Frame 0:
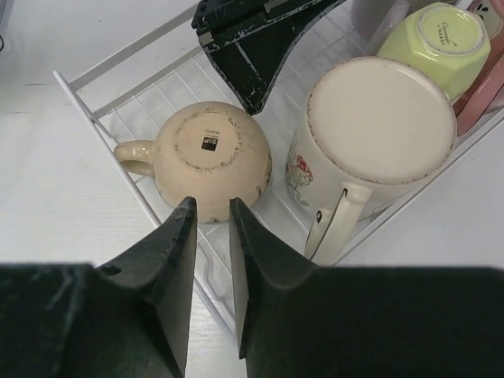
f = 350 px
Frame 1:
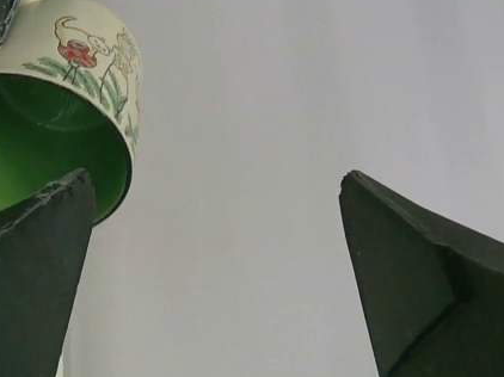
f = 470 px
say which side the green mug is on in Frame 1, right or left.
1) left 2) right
1
